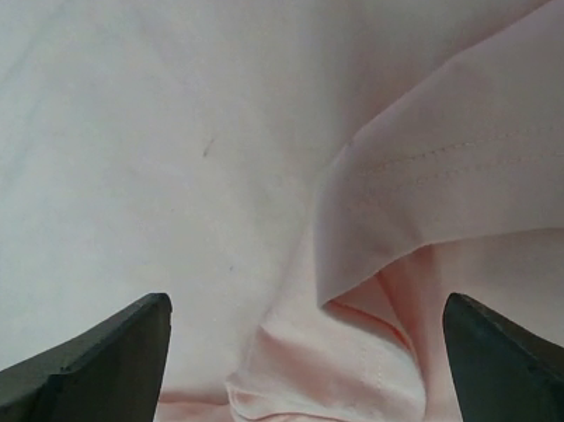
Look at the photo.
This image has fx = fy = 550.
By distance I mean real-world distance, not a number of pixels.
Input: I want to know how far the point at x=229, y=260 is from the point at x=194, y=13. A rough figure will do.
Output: About 86 mm.
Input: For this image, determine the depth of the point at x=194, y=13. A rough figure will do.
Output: I'd estimate 180 mm.
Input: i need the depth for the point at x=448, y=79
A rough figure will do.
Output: It's 133 mm away.
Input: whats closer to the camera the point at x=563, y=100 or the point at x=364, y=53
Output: Pretty sure it's the point at x=563, y=100.
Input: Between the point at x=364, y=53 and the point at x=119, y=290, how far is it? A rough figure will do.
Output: 161 mm or so.
